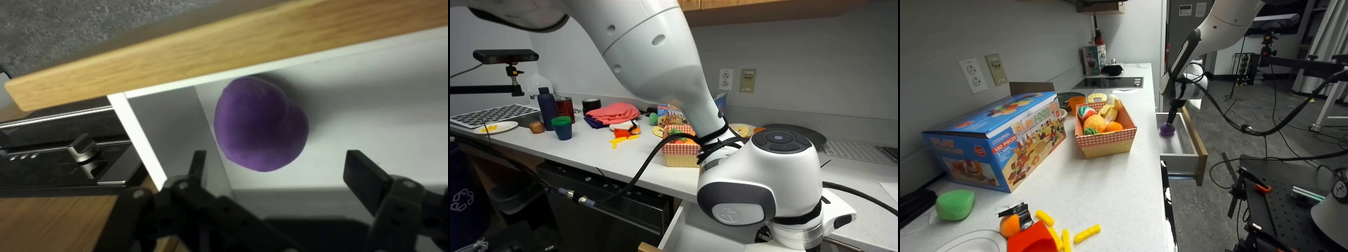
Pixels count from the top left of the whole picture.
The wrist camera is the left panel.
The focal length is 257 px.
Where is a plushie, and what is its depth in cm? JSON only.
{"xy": [260, 124], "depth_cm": 18.5}
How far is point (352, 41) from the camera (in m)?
0.082
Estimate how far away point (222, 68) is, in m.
0.098
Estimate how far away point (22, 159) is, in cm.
47.3
